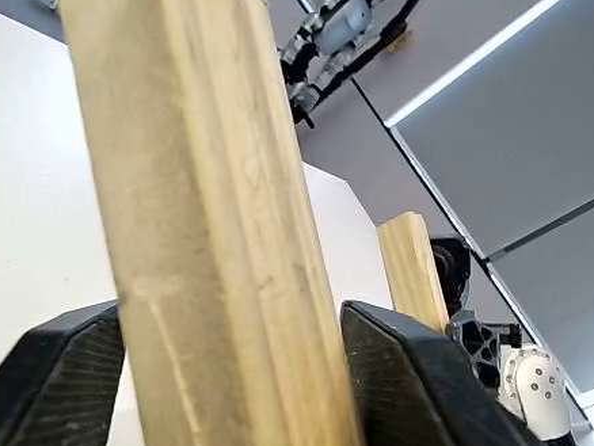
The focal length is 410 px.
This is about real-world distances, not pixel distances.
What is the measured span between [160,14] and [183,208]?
0.100 feet

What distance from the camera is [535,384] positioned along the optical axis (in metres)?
0.28

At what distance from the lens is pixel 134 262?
0.06 meters

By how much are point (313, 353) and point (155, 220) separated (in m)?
0.03

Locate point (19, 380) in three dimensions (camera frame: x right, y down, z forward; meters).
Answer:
(-0.040, 0.023, 0.054)

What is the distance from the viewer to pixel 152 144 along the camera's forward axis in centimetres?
6.3

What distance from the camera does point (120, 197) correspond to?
62mm

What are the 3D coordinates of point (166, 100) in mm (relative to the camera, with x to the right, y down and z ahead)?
(-20, -18, 63)

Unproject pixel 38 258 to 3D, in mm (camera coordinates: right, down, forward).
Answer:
(-148, 19, 221)

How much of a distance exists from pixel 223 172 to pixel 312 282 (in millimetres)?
23

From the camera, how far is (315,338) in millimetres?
65

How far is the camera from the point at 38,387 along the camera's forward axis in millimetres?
53

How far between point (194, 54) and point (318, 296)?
0.04 metres

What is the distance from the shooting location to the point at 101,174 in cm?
6.3

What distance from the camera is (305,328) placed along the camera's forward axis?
64 millimetres

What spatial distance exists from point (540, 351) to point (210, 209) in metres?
0.30

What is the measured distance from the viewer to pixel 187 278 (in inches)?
2.30
